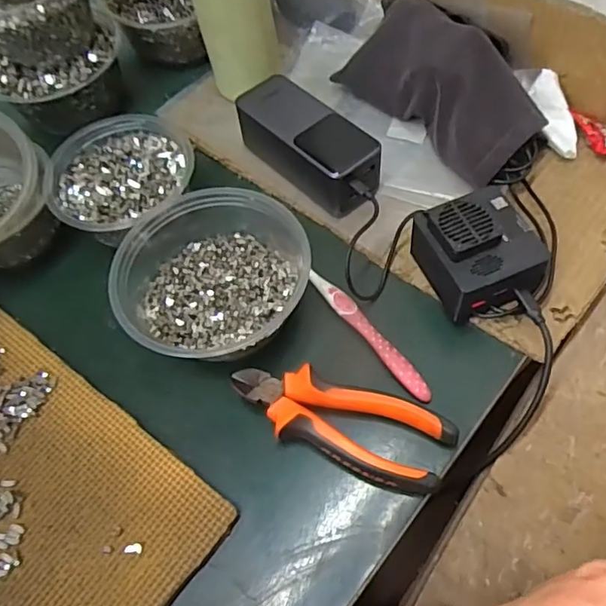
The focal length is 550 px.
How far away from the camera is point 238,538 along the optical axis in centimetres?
35.5

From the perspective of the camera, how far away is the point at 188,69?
57.1cm

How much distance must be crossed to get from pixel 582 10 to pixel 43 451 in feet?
1.734

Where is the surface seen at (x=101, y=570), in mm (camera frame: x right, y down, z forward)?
(-123, 164, 343)

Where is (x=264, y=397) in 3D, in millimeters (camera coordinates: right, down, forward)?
(-25, 65, 379)

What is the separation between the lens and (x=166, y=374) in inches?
16.23

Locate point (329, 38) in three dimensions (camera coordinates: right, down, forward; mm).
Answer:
(28, -264, 559)

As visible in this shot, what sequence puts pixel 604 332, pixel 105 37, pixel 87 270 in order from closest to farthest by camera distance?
pixel 604 332 → pixel 87 270 → pixel 105 37

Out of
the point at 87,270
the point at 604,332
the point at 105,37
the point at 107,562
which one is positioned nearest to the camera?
the point at 107,562

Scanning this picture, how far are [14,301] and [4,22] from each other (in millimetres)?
215

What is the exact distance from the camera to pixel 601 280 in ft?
1.348

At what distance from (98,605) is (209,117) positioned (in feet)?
1.328

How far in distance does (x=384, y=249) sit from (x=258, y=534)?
23.1 centimetres

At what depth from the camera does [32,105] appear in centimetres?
49.6

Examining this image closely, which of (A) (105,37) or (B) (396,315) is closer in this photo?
(B) (396,315)

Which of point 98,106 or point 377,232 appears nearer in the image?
point 377,232

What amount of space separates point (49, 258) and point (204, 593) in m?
0.295

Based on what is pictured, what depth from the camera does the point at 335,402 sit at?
0.370 meters

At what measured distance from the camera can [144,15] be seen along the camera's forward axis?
0.527 meters

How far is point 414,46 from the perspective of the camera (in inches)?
18.36

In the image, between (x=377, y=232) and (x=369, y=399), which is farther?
(x=377, y=232)

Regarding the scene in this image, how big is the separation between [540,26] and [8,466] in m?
0.538

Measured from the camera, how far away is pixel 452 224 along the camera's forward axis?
0.380 metres
